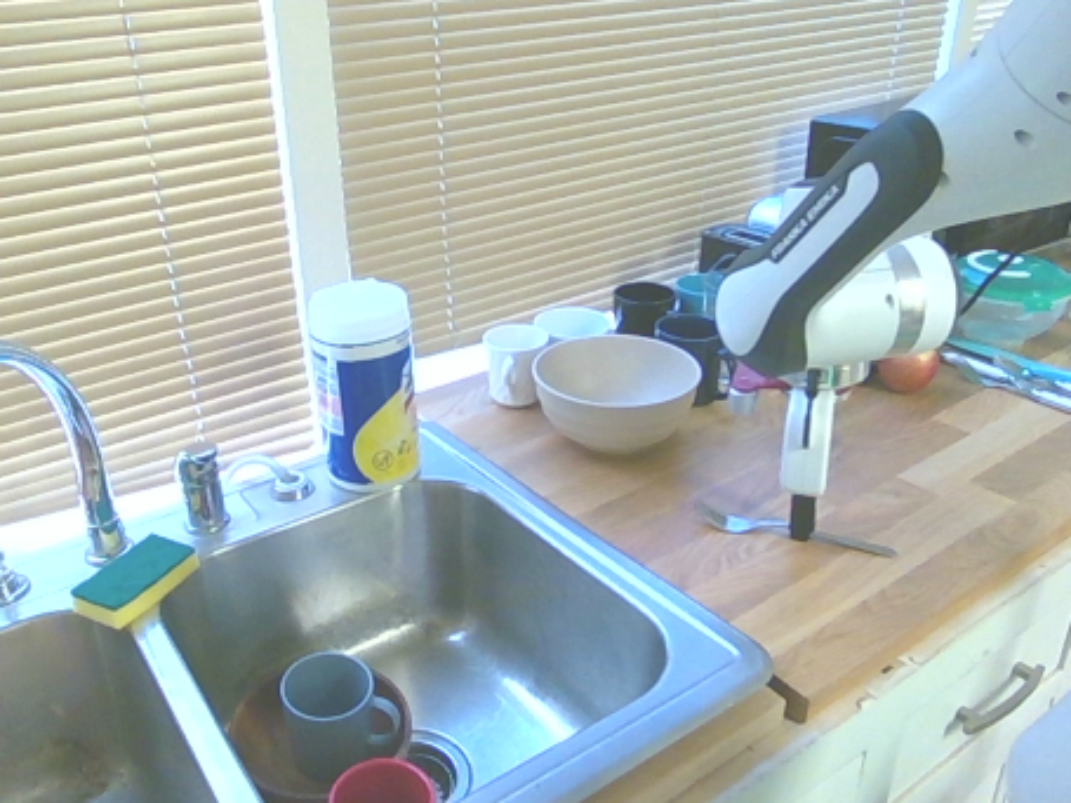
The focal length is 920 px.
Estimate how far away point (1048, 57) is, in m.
0.458
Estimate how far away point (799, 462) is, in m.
0.772
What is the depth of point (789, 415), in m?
0.773
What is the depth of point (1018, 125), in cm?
49.0
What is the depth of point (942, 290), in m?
0.673
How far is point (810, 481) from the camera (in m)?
0.772
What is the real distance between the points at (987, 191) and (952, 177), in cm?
2.0
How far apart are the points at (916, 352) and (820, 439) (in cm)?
10.6
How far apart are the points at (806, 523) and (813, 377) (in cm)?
17.3
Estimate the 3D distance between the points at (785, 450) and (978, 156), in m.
0.327
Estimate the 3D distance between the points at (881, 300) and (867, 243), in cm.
11.8
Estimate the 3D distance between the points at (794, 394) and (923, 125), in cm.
32.1
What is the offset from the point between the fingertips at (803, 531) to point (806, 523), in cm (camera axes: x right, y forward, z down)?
-0.6, -1.9, -1.0
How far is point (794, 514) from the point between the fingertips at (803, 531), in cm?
3.2
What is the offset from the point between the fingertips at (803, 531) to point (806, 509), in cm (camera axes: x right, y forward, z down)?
-0.9, -2.8, -2.5
